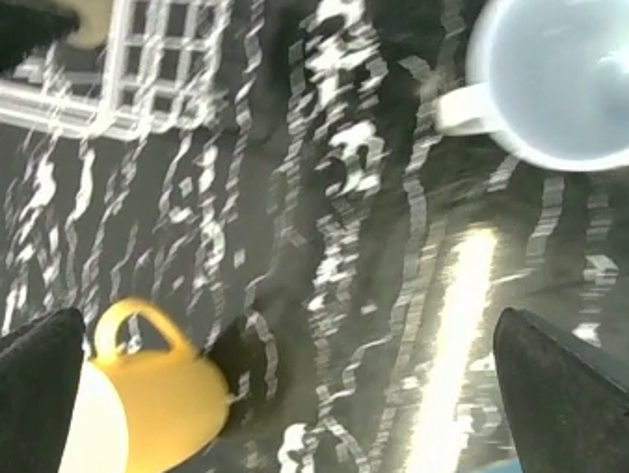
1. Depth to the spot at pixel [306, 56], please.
Around 18.0 in
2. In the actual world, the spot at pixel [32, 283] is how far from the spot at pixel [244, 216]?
Around 9.5 in
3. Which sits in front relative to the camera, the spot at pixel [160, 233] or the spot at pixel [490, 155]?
The spot at pixel [490, 155]
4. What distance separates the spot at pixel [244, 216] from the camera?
Around 19.1 in
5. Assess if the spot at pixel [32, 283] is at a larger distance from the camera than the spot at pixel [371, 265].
Yes
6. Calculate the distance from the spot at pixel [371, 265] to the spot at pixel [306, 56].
Around 5.4 in
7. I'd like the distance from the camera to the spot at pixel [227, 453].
Around 19.5 in
